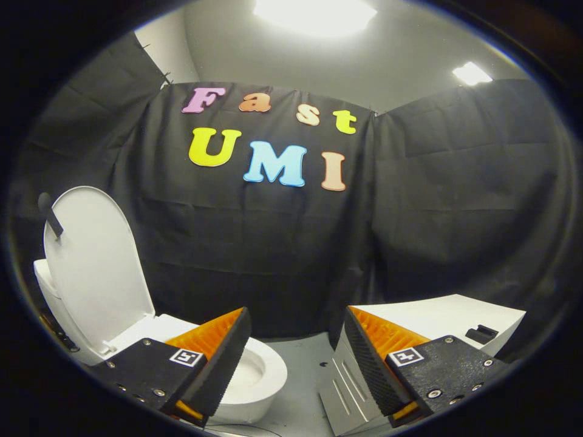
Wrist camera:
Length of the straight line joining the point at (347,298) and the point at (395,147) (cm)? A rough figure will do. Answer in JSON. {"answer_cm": 122}
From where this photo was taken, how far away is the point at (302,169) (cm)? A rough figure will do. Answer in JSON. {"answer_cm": 121}
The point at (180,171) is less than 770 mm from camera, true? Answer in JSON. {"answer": false}
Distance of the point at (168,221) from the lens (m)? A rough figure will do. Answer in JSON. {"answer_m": 0.99}
